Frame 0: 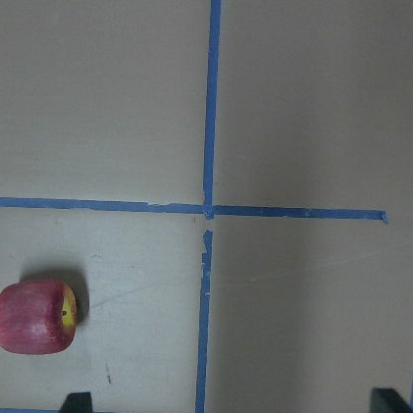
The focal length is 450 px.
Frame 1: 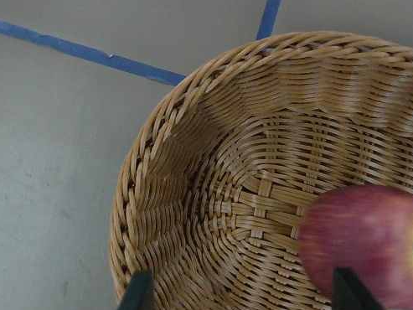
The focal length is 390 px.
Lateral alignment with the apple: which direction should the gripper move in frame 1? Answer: right
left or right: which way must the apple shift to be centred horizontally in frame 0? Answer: right
